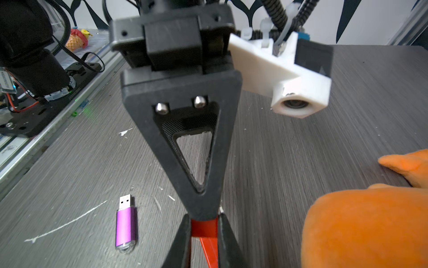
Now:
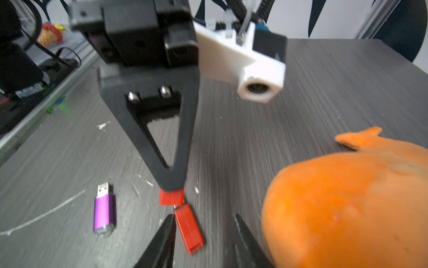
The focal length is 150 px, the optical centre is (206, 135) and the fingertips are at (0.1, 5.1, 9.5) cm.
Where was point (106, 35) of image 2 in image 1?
[145, 53]
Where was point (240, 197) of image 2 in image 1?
[269, 221]
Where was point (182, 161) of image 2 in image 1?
[215, 186]
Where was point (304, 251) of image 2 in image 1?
out of view
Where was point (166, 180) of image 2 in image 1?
[197, 207]
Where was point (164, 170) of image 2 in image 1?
[195, 195]
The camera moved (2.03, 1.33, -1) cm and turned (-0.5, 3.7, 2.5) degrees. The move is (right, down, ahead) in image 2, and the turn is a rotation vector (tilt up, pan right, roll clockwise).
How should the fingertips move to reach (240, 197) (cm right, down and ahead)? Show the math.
Match in image 1: (269, 221)
Lens distortion: small
Without the rotation = (269, 221) rotated by (0.5, -3.7, -2.5) degrees = (261, 215)
Shift in x = 261 - 240 = 21 px
Pixels from centre = 261 - 206 = 55 px
Depth = (focal length * move right - pixels from centre * move ahead) / shift = (150 * 2.03 - 55 * (-1)) / 21 = (304.5 - (-55)) / 21 = 359.5 / 21 = 17.1 cm
Right of the camera ≈ 3.9 cm
Down from the camera ≈ 6.6 cm
Offset = (right, down, depth) - fingertips = (3.9, 6.6, 17.1) - (0.1, 5.1, 9.5) = (3.8, 1.5, 7.6) cm
Between the fingers? no
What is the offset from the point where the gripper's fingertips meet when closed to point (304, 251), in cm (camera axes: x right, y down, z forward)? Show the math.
Match in image 1: out of view, so can't triangulate
Estimated depth ≈ 8.1 cm
Right of the camera ≈ 5.3 cm
Down from the camera ≈ 5.9 cm
Offset = (right, down, depth) - fingertips = (5.3, 5.9, 8.1) - (0.1, 5.1, 9.5) = (5.2, 0.8, -1.4) cm
Between the fingers? no
